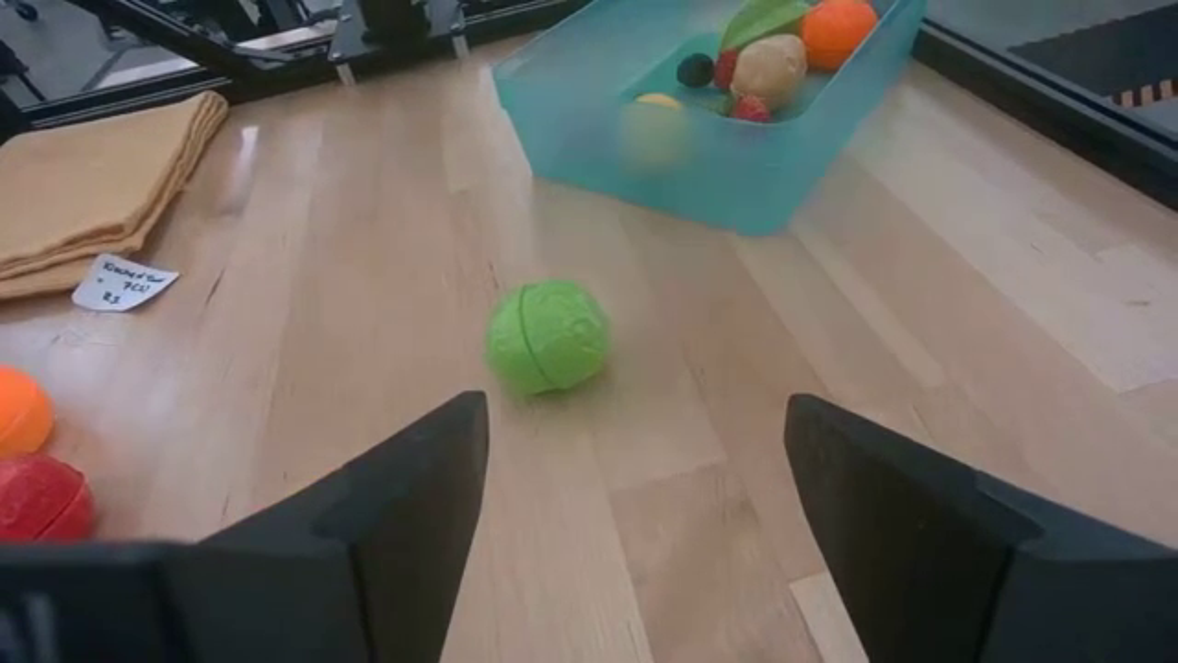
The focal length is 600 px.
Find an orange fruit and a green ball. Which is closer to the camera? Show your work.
Orange fruit: pixel (30, 395), depth ≈ 27.8 cm
Green ball: pixel (549, 325), depth ≈ 24.1 cm
Comparison: 24.1 < 27.8
Closer to the camera: green ball
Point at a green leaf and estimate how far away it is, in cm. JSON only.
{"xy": [750, 26], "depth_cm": 41.7}
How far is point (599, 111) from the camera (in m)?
0.313
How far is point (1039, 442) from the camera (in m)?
0.212
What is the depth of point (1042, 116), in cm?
33.2
